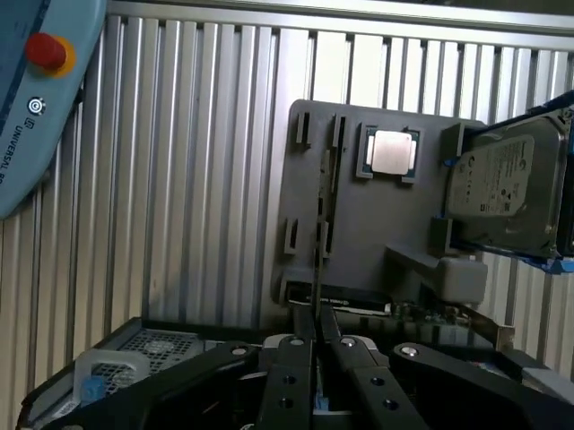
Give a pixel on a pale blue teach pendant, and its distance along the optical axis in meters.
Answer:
[27,99], 0.335 meters

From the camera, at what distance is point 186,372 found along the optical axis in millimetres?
91

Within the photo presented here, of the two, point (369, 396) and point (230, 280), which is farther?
point (230, 280)

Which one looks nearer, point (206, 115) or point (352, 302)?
point (352, 302)

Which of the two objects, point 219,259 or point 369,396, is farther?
point 219,259

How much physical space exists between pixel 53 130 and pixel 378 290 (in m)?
0.362

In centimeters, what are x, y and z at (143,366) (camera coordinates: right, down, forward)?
(-9.9, 10.3, 24.5)

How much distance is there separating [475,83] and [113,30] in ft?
1.283

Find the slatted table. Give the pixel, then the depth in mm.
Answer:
[198, 179], 373 mm

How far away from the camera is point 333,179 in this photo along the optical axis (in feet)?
1.168

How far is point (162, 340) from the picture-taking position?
0.350 m

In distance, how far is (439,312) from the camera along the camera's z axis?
32.4 centimetres

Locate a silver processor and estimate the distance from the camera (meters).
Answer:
[392,152], 0.355 meters

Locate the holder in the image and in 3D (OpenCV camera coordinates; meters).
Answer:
(359, 233), at (0.076, 0.015, 0.370)

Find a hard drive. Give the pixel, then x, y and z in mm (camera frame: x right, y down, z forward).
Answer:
[507, 188], at (172, -24, 272)

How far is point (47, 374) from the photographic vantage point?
377 mm

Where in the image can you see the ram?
(320, 225)

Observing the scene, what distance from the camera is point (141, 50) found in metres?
0.372

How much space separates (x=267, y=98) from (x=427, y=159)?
18.0 centimetres

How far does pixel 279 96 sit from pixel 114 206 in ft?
0.695

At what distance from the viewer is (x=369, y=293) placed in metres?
0.333

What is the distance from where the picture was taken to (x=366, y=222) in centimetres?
37.0

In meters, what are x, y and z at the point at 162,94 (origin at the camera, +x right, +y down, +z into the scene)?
(-0.131, -0.132, 0.372)
